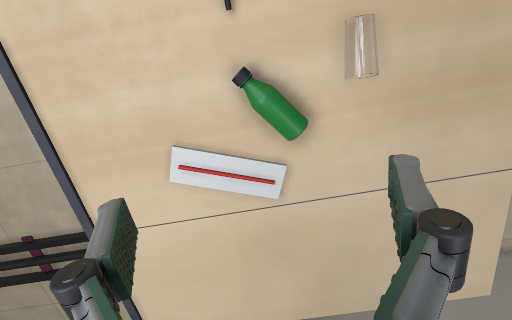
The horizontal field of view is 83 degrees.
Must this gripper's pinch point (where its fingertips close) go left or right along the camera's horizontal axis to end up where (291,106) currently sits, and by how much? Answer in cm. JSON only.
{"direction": "right", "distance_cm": 5.3}

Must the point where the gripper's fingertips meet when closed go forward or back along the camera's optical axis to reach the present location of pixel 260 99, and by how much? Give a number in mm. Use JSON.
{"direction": "forward", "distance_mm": 262}

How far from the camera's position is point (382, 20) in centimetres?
41.8

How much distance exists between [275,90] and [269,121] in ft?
0.153

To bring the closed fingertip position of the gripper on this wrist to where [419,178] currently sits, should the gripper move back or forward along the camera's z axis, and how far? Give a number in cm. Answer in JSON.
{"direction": "back", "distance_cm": 3.3}

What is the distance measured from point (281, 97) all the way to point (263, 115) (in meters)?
0.037

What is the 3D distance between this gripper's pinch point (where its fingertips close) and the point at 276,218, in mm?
416

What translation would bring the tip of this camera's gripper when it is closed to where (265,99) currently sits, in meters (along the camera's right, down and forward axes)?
(0.014, -0.106, 0.261)

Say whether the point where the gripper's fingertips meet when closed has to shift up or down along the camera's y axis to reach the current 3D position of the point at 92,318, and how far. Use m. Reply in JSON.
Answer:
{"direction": "down", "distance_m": 0.028}

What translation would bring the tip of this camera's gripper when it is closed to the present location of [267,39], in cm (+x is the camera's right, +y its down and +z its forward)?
(1.7, -19.7, 27.0)

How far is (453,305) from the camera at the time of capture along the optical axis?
138.8 centimetres

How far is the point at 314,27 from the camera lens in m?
0.421

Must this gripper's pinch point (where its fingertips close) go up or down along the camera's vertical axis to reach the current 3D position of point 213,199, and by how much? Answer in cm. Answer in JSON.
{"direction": "down", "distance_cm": 5.4}

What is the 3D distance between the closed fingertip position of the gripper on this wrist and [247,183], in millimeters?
363

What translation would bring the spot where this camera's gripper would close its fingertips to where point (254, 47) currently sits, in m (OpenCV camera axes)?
(-0.002, -0.187, 0.275)

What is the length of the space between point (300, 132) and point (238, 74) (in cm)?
12.5

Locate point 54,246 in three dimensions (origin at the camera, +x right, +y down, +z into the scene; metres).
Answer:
(-1.061, 0.456, 1.530)

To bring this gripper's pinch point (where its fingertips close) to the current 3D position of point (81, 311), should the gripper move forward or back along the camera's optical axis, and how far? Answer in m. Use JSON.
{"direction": "back", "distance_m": 0.059}

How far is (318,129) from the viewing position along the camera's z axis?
48.6 cm

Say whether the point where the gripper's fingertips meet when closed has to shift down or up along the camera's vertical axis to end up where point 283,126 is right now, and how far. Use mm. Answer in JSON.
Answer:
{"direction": "up", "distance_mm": 70}
